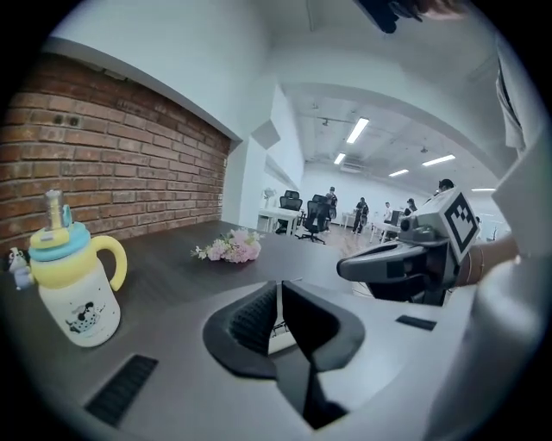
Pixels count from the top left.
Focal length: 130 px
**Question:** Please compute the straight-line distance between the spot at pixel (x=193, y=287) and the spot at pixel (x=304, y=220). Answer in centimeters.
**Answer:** approximately 308.8 cm

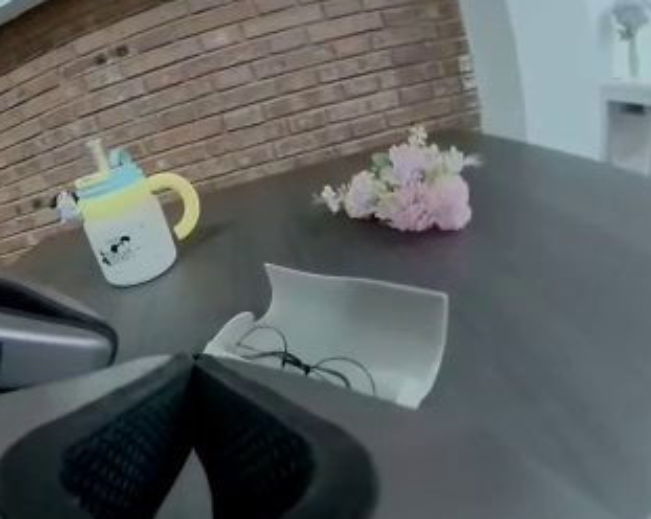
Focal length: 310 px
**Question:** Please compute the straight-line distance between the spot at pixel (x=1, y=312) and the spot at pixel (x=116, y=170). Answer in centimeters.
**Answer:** approximately 31.6 cm

